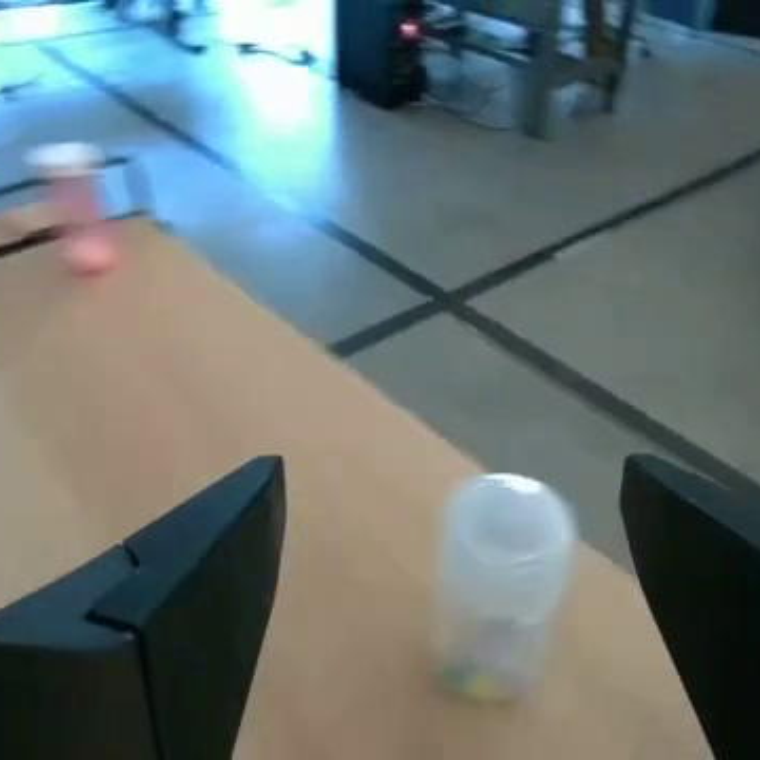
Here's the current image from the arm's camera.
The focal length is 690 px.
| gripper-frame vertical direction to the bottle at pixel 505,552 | down |
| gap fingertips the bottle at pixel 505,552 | 0.055 meters |
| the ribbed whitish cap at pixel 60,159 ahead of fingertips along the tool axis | 0.237 meters |
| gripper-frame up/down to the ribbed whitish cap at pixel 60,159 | up 0.037 meters |
